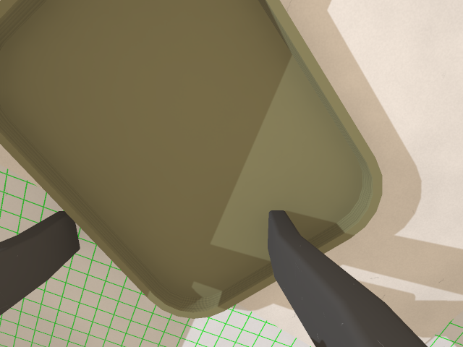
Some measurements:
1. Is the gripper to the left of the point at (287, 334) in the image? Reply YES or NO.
YES.
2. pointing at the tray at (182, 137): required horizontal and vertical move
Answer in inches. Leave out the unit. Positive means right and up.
[+0.3, +1.7]
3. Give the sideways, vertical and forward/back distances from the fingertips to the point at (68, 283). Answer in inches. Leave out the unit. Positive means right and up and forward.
[-2.4, -1.4, +0.4]
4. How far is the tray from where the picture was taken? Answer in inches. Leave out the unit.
4.4
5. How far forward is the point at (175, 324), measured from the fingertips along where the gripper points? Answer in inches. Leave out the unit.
0.3
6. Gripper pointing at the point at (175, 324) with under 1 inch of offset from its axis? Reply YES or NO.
NO.
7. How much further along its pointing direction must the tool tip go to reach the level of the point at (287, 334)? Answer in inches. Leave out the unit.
0.2
